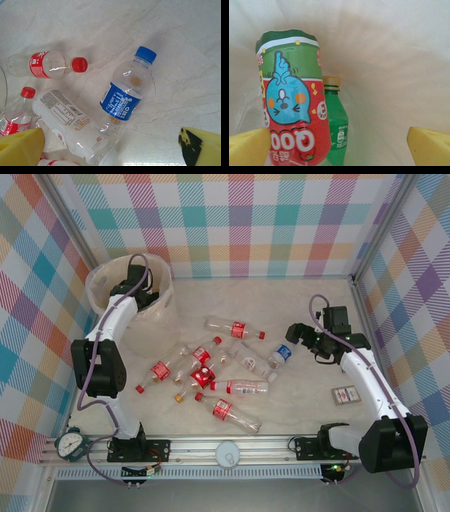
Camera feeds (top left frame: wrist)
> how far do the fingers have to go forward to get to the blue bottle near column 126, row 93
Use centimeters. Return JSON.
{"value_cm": 10.5}
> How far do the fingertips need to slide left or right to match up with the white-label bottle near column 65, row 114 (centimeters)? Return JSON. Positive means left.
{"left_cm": 8.3}
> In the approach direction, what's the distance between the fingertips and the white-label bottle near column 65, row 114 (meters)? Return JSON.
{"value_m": 0.133}
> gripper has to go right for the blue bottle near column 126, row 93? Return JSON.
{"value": true}
